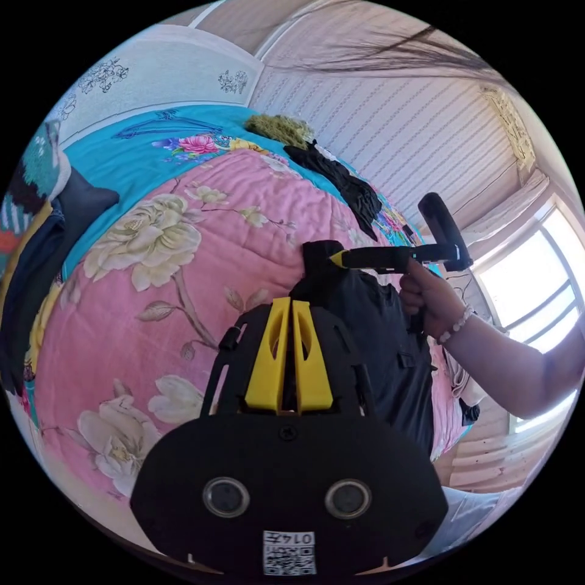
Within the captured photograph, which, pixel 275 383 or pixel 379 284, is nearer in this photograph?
pixel 275 383

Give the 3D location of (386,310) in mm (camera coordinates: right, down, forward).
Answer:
(240, 31, 414)

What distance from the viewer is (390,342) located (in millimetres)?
367

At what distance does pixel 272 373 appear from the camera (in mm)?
71

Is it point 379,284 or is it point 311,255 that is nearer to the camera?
point 311,255

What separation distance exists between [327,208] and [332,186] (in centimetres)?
30.6

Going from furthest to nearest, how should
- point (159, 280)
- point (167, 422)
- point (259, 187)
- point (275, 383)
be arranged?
point (259, 187)
point (159, 280)
point (167, 422)
point (275, 383)

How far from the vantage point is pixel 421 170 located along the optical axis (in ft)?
4.172

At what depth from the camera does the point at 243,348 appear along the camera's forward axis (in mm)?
81

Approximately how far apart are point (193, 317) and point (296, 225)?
29.8cm

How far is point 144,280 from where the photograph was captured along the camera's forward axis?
16.0 cm

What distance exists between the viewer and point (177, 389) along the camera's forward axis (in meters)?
0.134

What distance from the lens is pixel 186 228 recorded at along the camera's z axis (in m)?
0.230

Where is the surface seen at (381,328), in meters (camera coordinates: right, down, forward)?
(0.204, 0.069, 0.368)

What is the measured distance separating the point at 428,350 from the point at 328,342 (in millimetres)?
622

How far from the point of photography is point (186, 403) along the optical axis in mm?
134

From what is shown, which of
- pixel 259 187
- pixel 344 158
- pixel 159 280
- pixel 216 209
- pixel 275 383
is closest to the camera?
pixel 275 383

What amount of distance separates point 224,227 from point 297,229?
0.541 ft

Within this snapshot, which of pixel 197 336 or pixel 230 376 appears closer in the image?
pixel 230 376

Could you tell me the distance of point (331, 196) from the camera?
24.43 inches

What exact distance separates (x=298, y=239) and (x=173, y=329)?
292 mm

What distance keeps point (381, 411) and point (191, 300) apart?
0.372 meters

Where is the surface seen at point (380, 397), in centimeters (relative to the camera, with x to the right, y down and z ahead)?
(16.8, 19.2, 27.8)
